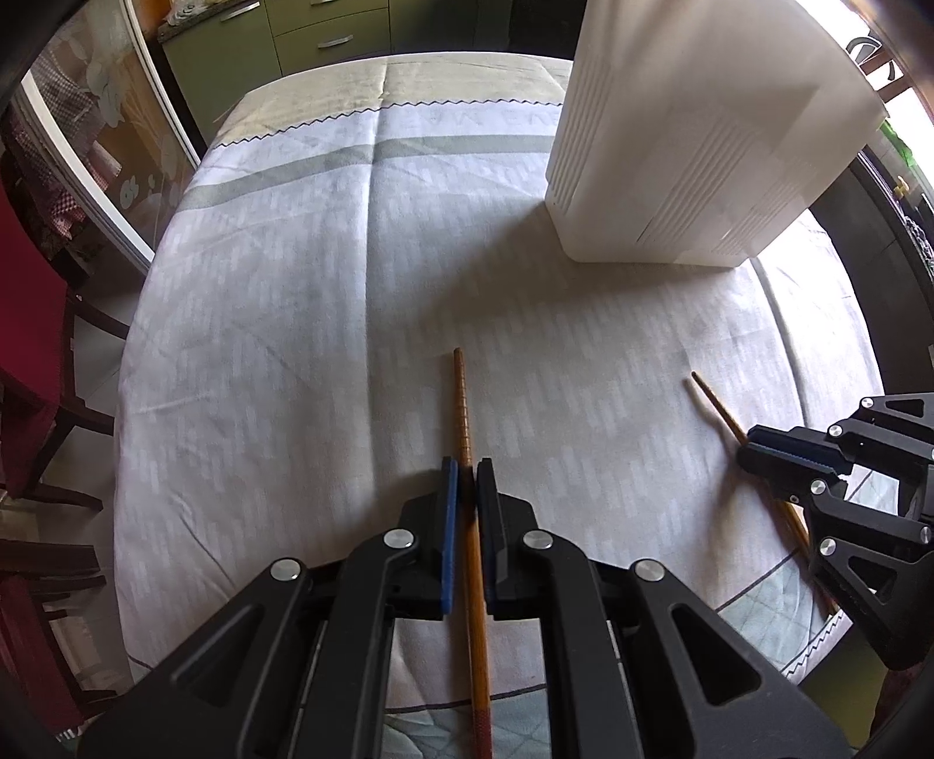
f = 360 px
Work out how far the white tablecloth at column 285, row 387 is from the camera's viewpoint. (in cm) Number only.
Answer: 13.6
